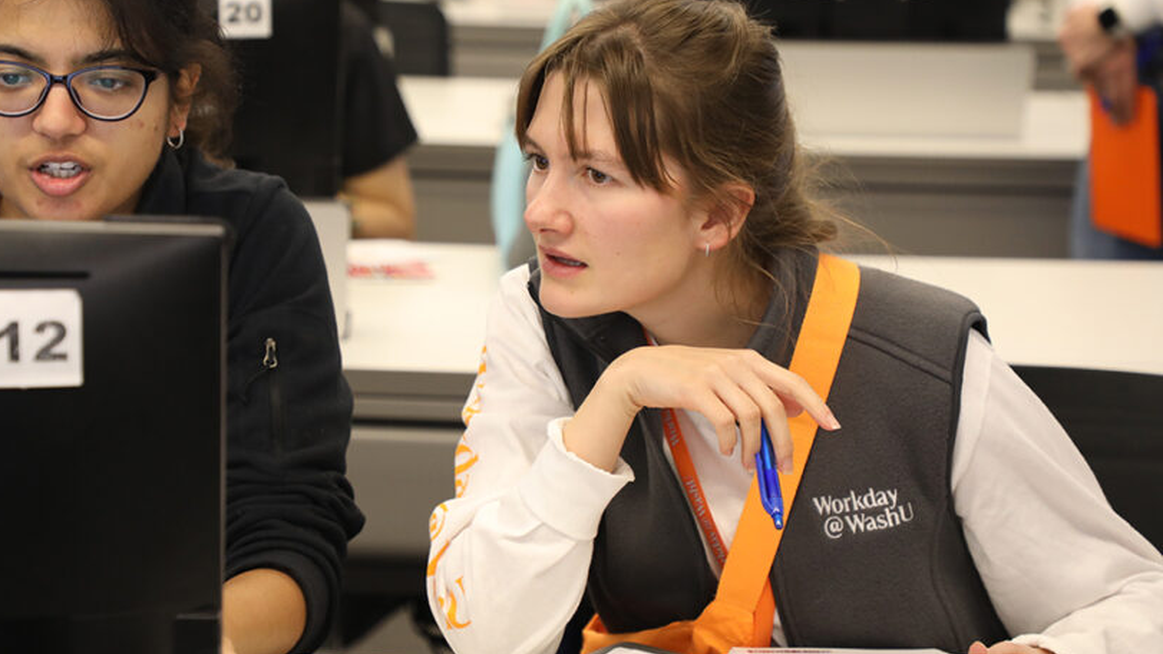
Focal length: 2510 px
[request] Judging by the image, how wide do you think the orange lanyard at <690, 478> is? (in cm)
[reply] Something like 1.5 centimeters.
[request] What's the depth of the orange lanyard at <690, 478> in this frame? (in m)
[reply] The camera is 1.987 meters from the orange lanyard at <690, 478>.
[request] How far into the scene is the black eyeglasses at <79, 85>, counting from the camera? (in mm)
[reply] That's 1982 millimeters.
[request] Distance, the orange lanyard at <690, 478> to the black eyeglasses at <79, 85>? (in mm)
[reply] I get 575 millimeters.
